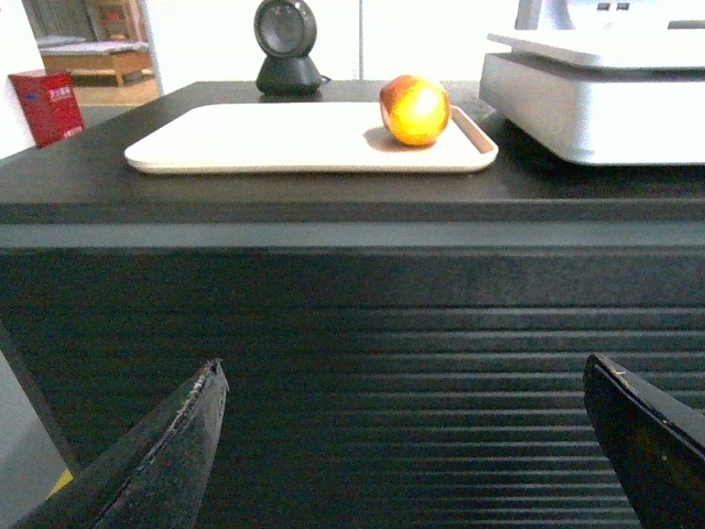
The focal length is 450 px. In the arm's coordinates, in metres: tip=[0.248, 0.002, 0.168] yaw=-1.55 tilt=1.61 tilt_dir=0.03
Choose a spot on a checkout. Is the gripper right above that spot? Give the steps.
Checkout: pixel (353, 320)
Spot straight below the gripper: (393, 508)
Error right in the image ≈ -0.015 m
Error up in the image ≈ 0.208 m
Image right, in the arm's axes = (cos(yaw), sin(yaw)) = (cos(-1.55), sin(-1.55)) = (0.021, -1.000)
Image up, in the arm's axes = (-sin(yaw), cos(yaw)) = (1.000, 0.021)
Move = error right * image right + error up * image up = -0.015 * (0.021, -1.000) + 0.208 * (1.000, 0.021) = (0.208, 0.019) m
New position = tip + move = (0.248, 0.002) + (0.208, 0.019) = (0.456, 0.021) m
Distance to move = sqrt(0.208^2 + 0.019^2) = 0.209 m
Lined up (within 0.02 m)? 0.209 >= 0.02, so no
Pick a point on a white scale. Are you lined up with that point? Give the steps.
White scale: pixel (595, 100)
Spot straight below the gripper: (393, 508)
Error right in the image ≈ 0.146 m
Error up in the image ≈ 0.237 m
Image right, in the arm's axes = (cos(yaw), sin(yaw)) = (cos(-1.55), sin(-1.55)) = (0.021, -1.000)
Image up, in the arm's axes = (-sin(yaw), cos(yaw)) = (1.000, 0.021)
Move = error right * image right + error up * image up = 0.146 * (0.021, -1.000) + 0.237 * (1.000, 0.021) = (0.240, -0.141) m
New position = tip + move = (0.248, 0.002) + (0.240, -0.141) = (0.488, -0.139) m
Distance to move = sqrt(0.240^2 + (-0.141)^2) = 0.278 m
Lined up (within 0.02 m)? 0.278 >= 0.02, so no
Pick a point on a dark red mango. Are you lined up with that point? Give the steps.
Dark red mango: pixel (413, 109)
Spot straight below the gripper: (393, 508)
Error right in the image ≈ 0.035 m
Error up in the image ≈ 0.326 m
Image right, in the arm's axes = (cos(yaw), sin(yaw)) = (cos(-1.55), sin(-1.55)) = (0.021, -1.000)
Image up, in the arm's axes = (-sin(yaw), cos(yaw)) = (1.000, 0.021)
Move = error right * image right + error up * image up = 0.035 * (0.021, -1.000) + 0.326 * (1.000, 0.021) = (0.327, -0.028) m
New position = tip + move = (0.248, 0.002) + (0.327, -0.028) = (0.575, -0.026) m
Distance to move = sqrt(0.327^2 + (-0.028)^2) = 0.328 m
Lined up (within 0.02 m)? 0.328 >= 0.02, so no
